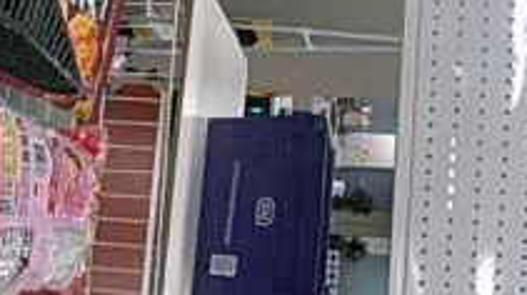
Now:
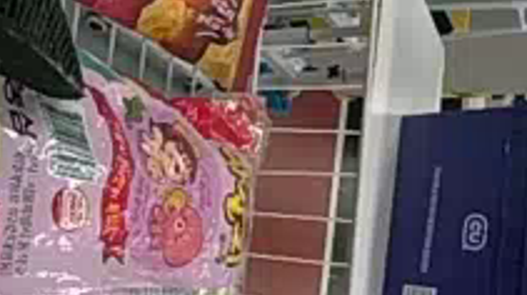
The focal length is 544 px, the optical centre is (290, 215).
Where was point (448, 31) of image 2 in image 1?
[253, 43]
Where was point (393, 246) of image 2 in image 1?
[203, 224]
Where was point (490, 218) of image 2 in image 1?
[276, 201]
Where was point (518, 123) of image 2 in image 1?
[296, 129]
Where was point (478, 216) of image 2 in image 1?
[267, 199]
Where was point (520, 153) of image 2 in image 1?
[297, 152]
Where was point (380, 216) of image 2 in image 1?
[192, 200]
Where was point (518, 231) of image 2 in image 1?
[295, 210]
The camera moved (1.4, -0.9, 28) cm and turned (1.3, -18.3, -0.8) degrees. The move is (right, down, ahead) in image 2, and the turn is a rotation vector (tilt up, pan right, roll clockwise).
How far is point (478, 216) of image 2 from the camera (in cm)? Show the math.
In image 1: (267, 199)
Lens distortion: small
Corrected for the turn = (267, 199) rotated by (-1.3, 18.3, 0.8) degrees = (445, 212)
Parallax in x = 445 - 478 = -33 px
Pixels from centre = 445 - 290 = 155 px
Depth = (focal length × move right - pixels from centre × move ahead) / parallax = (544 × 1.4 - 155 × 28) / (-33) = (761.6 - 4340) / (-33) = -3578.4 / (-33) = 108.4 cm
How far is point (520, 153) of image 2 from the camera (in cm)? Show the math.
In image 1: (297, 152)
Lens distortion: small
Corrected for the turn = (297, 152) rotated by (-1.3, 18.3, 0.8) degrees = (478, 163)
Parallax in x = 478 - 520 = -42 px
Pixels from centre = 478 - 290 = 188 px
Depth = (focal length × move right - pixels from centre × move ahead) / parallax = (544 × 1.4 - 188 × 28) / (-42) = (761.6 - 5264) / (-42) = -4502.4 / (-42) = 107.2 cm
